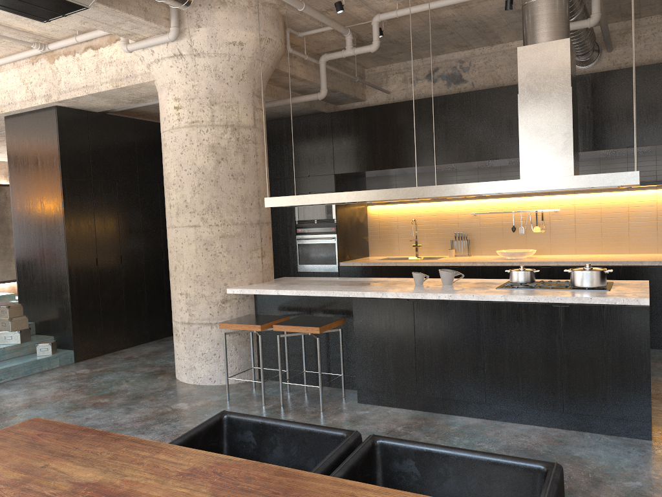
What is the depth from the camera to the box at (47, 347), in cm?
665.8
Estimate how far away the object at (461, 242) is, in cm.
801.5
